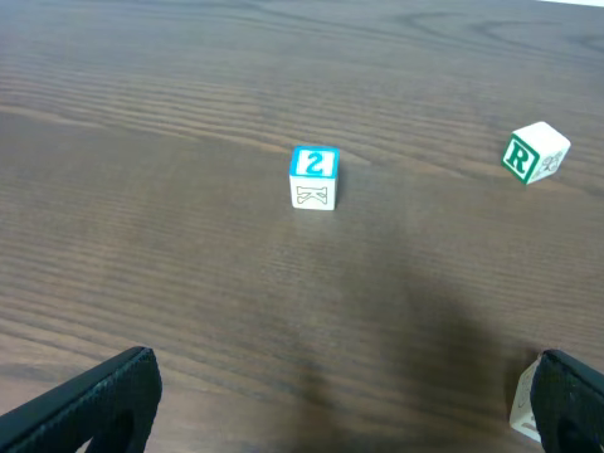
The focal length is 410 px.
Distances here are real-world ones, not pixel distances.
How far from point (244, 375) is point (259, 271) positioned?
6.3 centimetres

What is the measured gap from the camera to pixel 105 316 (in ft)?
0.781

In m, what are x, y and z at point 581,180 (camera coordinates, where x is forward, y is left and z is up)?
(0.287, -0.211, 0.035)

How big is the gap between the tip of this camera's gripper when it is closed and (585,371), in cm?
5.2

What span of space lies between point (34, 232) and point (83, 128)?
0.105m

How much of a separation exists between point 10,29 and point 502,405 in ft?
1.850

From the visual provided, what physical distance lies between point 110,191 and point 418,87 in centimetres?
27.1

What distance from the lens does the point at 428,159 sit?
1.008 feet

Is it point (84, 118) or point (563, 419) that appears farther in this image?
point (84, 118)

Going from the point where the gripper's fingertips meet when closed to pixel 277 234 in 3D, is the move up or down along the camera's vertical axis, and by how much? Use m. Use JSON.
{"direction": "up", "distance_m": 0.029}

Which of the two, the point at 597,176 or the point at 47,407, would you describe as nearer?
the point at 47,407

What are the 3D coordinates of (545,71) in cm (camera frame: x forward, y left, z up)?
(38.0, -24.1, 15.4)

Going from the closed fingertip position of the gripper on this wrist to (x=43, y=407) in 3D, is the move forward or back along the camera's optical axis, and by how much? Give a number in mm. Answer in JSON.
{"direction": "back", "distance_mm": 26}

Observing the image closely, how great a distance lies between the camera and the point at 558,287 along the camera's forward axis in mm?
233

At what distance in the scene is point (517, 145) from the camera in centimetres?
28.0

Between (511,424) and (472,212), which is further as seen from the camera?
(472,212)

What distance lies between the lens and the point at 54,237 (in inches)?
10.84

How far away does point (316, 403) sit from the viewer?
201mm

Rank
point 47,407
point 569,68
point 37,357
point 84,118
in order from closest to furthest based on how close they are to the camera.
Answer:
1. point 47,407
2. point 37,357
3. point 84,118
4. point 569,68

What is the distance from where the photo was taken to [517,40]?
418mm

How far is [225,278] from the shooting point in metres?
0.249

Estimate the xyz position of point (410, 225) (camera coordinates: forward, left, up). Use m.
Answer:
(0.267, -0.073, 0.000)

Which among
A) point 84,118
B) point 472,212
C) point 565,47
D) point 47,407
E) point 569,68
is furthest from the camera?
point 565,47

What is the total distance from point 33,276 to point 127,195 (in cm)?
7.5

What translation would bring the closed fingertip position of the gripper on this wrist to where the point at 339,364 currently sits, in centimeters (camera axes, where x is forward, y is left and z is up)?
(11.8, -1.1, -3.8)

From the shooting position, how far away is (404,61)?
39.8 cm

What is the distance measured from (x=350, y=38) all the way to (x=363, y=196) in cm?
22.8
